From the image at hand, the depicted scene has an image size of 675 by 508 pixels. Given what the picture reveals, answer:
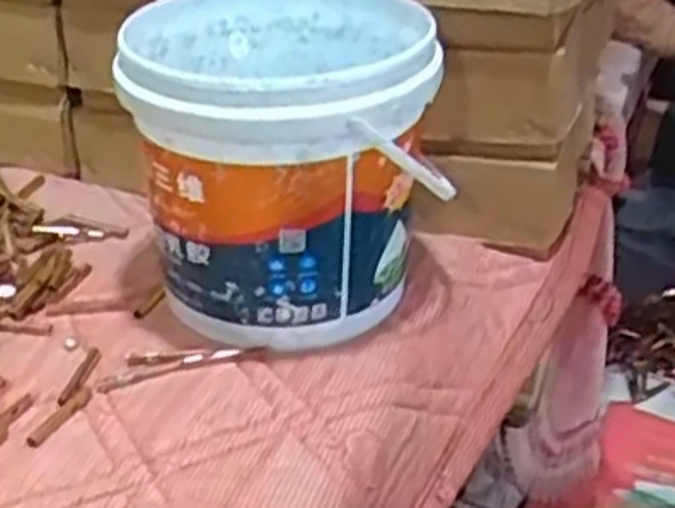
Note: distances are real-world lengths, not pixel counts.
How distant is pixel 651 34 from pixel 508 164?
779 millimetres

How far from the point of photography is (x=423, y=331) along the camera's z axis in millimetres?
698

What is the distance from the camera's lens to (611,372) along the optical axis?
1468 mm

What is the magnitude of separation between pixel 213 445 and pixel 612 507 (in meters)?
0.786

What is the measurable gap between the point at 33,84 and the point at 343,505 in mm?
484

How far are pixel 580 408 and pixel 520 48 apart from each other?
1.705 ft

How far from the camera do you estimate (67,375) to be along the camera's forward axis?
64.4 centimetres

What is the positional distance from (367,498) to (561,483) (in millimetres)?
631

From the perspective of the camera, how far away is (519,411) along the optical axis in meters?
0.896

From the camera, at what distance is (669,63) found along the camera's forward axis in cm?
152.6

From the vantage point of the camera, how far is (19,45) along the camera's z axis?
0.824m

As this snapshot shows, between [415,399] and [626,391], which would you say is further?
[626,391]

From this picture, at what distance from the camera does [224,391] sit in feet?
2.048

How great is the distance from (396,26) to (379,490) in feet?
1.036

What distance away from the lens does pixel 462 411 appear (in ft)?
2.381

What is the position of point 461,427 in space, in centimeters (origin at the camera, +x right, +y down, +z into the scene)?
(8.8, 12.4, 72.0)

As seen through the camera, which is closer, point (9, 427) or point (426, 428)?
point (9, 427)

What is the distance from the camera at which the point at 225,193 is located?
0.611 m

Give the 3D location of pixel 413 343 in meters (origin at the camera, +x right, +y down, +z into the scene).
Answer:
(0.051, 0.061, 0.686)

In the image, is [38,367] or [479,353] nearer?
[38,367]

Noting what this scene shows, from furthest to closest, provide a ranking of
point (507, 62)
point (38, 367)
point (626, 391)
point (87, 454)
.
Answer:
point (626, 391) > point (507, 62) > point (38, 367) > point (87, 454)

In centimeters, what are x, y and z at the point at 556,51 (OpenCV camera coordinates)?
(15.7, -14.6, 74.2)

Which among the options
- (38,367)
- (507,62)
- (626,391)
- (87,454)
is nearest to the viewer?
(87,454)
